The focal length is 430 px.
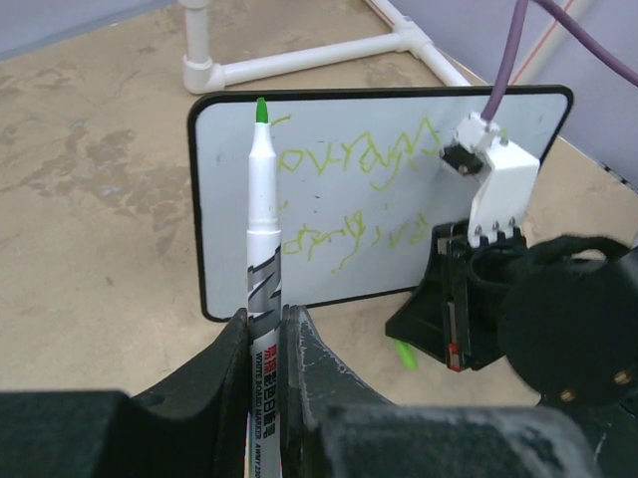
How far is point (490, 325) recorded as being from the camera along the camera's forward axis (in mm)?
280

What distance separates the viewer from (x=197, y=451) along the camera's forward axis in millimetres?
49

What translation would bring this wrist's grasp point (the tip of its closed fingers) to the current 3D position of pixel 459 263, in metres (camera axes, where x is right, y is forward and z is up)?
(0.103, 0.127, 0.010)

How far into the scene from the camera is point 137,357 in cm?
36.6

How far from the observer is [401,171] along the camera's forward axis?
0.331 m

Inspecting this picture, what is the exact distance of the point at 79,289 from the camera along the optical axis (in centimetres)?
38.4

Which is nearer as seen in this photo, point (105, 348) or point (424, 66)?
point (105, 348)

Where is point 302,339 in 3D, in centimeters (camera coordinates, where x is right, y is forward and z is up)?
(-0.4, 10.6, -2.5)

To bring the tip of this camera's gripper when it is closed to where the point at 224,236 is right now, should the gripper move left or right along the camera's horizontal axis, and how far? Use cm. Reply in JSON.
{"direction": "left", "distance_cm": 5.5}

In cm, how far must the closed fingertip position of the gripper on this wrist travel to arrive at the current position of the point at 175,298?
28.4

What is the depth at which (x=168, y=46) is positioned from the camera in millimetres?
581

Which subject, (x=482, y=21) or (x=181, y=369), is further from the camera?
(x=482, y=21)

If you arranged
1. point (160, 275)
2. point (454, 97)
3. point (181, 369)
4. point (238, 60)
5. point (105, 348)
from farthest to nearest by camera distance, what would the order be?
point (238, 60), point (160, 275), point (105, 348), point (454, 97), point (181, 369)

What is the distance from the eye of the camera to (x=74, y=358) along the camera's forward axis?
0.353m

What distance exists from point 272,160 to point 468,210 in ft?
1.015

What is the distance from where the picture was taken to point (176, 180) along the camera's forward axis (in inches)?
18.52

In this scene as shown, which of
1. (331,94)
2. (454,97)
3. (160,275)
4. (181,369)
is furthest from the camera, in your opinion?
(160,275)

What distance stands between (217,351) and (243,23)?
657 millimetres

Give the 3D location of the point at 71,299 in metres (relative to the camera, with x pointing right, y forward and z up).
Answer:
(-0.227, 0.378, -0.055)

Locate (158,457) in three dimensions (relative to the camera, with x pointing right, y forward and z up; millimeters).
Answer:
(-16, 40, -21)

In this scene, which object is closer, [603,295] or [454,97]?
[603,295]

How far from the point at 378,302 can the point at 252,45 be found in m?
0.420

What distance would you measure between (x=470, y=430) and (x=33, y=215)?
18.93 inches

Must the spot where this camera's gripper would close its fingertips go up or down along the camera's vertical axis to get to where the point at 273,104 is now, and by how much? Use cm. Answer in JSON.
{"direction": "up", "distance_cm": 10.8}

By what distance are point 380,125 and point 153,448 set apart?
0.926 feet

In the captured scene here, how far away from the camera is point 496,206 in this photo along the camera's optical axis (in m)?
0.287

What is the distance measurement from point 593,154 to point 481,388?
0.489 m
